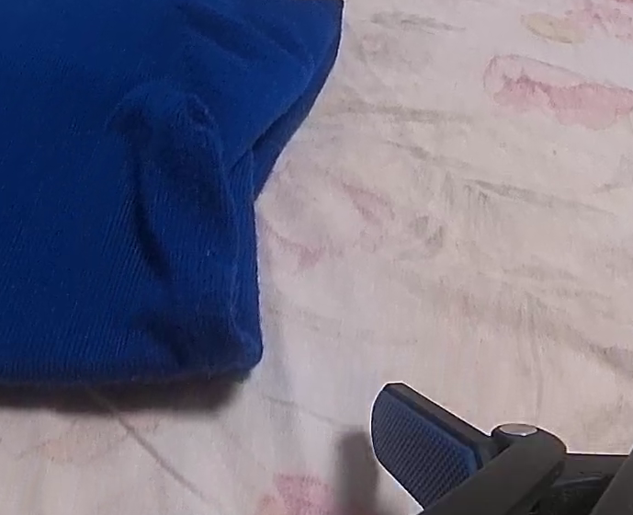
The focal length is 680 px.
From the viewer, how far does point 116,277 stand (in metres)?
0.166

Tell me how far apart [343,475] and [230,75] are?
0.442 ft

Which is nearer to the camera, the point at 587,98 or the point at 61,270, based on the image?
the point at 61,270

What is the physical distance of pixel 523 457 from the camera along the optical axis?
0.297 ft

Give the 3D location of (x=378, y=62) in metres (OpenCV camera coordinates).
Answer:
(0.030, -0.087, 0.302)

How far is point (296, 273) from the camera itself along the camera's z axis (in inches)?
8.21

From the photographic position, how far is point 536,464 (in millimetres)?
89

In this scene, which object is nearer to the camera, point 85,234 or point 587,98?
point 85,234

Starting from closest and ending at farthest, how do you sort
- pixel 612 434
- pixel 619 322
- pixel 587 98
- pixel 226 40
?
1. pixel 612 434
2. pixel 619 322
3. pixel 226 40
4. pixel 587 98

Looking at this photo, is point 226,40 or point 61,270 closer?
point 61,270

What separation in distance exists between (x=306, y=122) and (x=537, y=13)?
0.184 metres

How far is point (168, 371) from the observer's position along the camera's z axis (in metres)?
0.156

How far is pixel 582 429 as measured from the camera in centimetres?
17.9

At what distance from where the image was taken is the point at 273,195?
0.233 m

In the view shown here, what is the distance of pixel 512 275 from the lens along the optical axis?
21.9cm

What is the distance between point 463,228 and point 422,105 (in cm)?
7.3

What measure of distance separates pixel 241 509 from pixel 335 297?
0.236 ft

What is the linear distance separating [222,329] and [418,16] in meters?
0.243

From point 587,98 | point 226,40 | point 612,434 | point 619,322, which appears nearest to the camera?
point 612,434

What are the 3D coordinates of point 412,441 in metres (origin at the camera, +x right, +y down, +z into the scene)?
(0.019, 0.033, 0.122)

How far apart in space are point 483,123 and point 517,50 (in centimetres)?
7.5

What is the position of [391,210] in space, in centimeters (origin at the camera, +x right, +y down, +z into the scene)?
(2.6, -1.6, 23.4)

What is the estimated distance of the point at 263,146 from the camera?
23.4 centimetres
